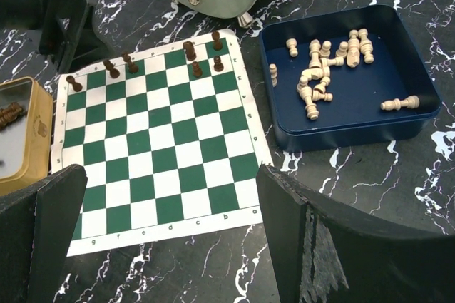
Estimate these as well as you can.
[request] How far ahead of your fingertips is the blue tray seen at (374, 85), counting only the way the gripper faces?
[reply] 24.4 centimeters
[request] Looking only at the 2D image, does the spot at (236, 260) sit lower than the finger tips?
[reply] yes
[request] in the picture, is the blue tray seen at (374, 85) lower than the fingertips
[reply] no
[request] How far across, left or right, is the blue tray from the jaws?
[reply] 27.7 centimeters right
